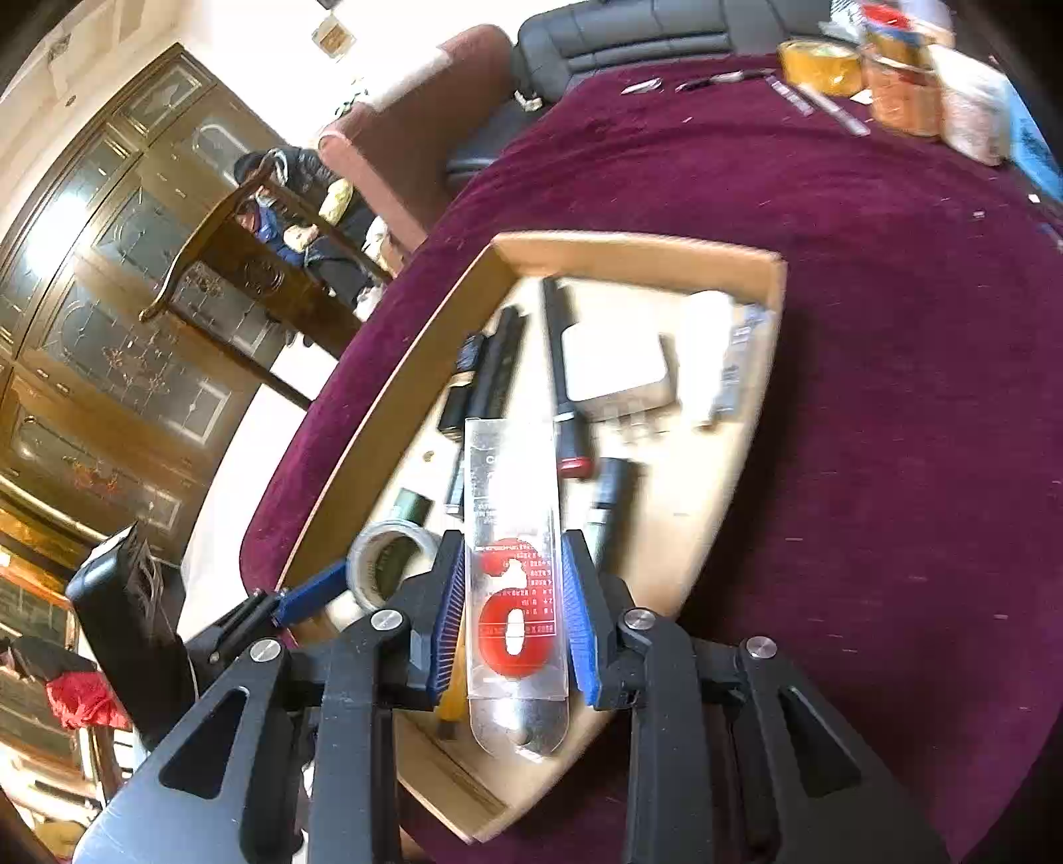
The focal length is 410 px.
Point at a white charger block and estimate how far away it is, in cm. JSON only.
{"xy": [614, 367], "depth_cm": 18.7}
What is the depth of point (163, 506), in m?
2.15
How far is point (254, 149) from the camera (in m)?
1.98
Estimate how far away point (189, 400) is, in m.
2.19
